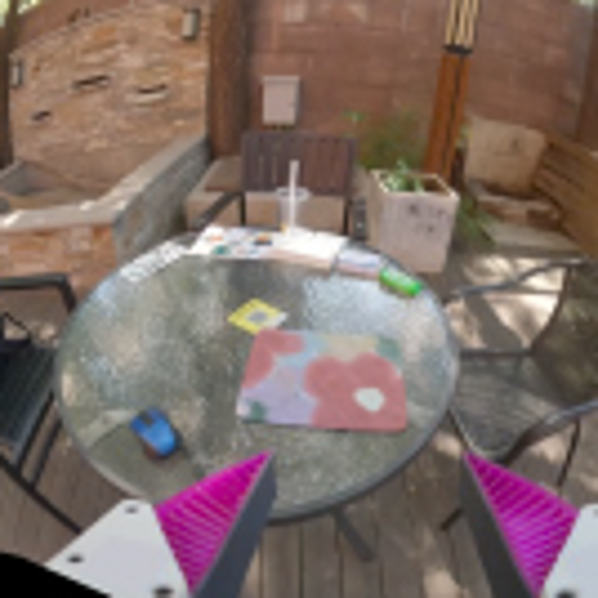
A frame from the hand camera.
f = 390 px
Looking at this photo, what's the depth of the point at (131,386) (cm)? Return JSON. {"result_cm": 59.8}
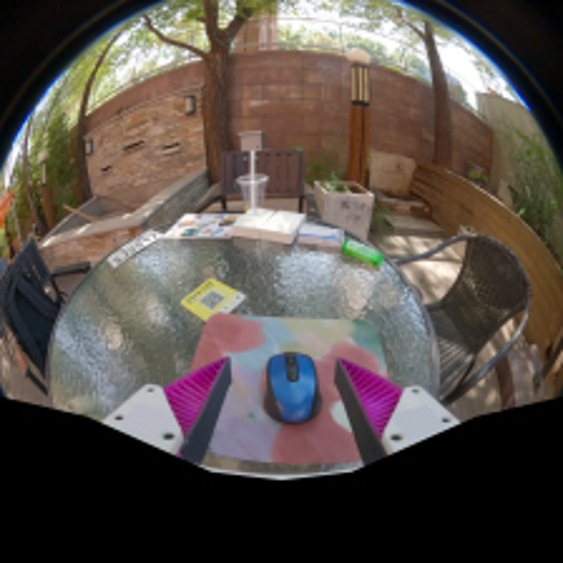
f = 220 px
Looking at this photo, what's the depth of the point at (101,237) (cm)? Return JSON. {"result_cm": 144.2}
